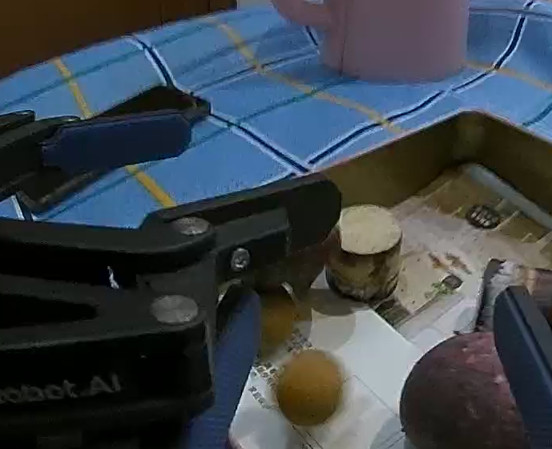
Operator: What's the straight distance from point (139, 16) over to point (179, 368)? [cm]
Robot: Looks like 105.6cm.
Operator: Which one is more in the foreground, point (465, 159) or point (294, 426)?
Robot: That would be point (294, 426).
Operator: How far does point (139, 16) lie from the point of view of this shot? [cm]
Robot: Depth: 97.5cm.
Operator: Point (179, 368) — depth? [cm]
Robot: Approximately 7.1cm.
